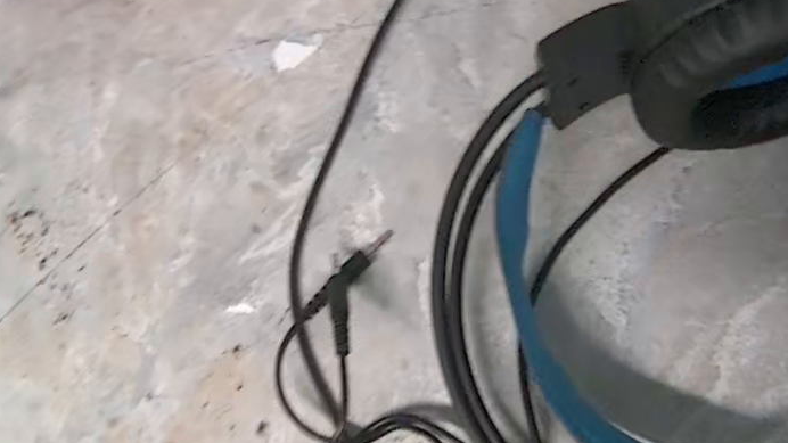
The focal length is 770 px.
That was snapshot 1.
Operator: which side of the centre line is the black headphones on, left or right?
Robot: right
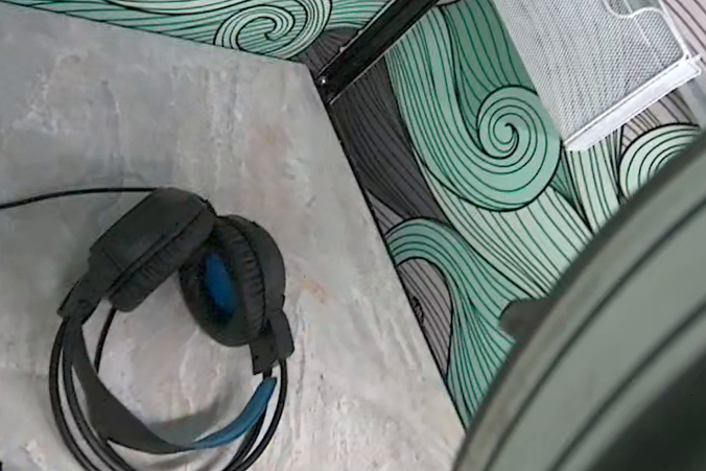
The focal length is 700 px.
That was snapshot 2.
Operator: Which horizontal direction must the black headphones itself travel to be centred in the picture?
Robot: right
